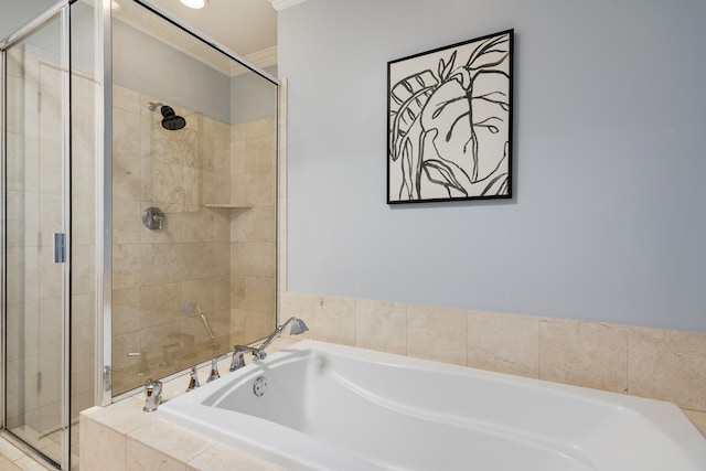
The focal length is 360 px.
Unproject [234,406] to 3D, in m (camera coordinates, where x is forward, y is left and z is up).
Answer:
(1.41, 0.47, -0.68)

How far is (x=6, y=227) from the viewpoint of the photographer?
1722 millimetres

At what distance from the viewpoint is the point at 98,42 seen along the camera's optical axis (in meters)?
1.36

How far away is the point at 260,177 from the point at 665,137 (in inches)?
74.5

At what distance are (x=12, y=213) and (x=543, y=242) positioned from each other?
2.44 metres

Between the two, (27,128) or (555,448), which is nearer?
(555,448)

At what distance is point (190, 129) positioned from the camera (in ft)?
6.20

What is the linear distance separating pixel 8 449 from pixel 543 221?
2.57 metres

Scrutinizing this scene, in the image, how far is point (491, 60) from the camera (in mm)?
1533

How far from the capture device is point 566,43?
4.68ft

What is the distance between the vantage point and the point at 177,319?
180 centimetres

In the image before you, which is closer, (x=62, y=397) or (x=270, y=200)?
(x=62, y=397)

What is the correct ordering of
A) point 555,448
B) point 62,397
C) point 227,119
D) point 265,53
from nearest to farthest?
point 555,448
point 62,397
point 227,119
point 265,53

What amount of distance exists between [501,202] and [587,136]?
0.40m

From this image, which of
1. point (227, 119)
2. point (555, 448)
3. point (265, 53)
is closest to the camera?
point (555, 448)

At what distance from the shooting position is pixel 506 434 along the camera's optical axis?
1371 millimetres

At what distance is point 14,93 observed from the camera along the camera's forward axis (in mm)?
1703

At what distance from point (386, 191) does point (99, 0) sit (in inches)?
54.6

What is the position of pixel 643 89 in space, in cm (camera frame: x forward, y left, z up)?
(131, -107, 54)

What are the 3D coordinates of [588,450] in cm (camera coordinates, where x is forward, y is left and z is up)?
(124, -82, -75)

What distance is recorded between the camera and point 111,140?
1.39 metres

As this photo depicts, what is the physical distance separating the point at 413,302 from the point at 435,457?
0.65m

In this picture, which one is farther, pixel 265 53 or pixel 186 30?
pixel 265 53
